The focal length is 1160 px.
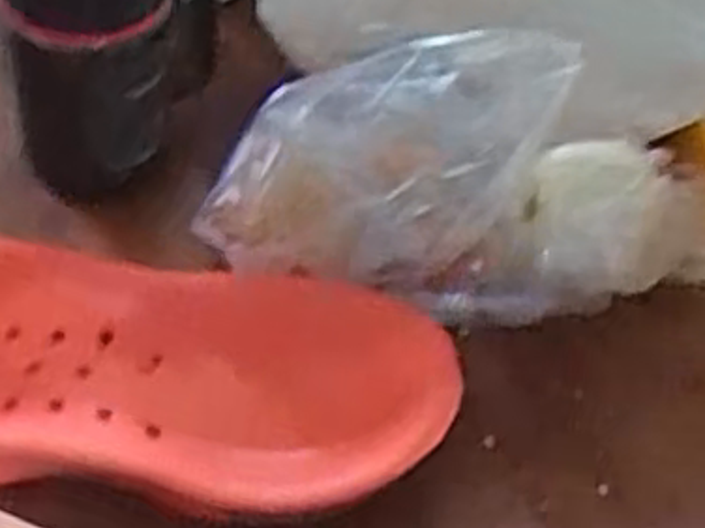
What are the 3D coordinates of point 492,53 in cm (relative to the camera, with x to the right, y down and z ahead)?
(6.6, -10.0, 55.3)

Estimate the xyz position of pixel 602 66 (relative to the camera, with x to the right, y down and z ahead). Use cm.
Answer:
(12.6, -10.0, 59.1)

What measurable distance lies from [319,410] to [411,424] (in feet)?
0.133

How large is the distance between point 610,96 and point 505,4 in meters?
0.072

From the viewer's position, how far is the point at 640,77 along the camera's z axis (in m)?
0.594

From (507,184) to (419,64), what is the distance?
0.071m

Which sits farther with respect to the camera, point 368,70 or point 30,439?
point 368,70

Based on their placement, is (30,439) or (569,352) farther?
(569,352)

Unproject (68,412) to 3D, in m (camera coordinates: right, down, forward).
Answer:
(-0.119, 0.062, 0.480)

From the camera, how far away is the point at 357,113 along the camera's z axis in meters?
0.550

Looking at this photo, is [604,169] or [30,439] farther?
[604,169]

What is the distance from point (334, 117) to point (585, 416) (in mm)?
184

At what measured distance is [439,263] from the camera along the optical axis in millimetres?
543

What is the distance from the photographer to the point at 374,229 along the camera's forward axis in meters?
0.533

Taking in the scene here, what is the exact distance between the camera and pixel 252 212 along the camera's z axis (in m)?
0.535

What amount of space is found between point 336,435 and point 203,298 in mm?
84

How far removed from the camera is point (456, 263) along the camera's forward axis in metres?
0.543

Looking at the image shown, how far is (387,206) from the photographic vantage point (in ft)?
1.745

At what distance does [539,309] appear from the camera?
1.808 ft

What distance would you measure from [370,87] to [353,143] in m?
0.028

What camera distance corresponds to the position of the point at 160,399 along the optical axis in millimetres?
493
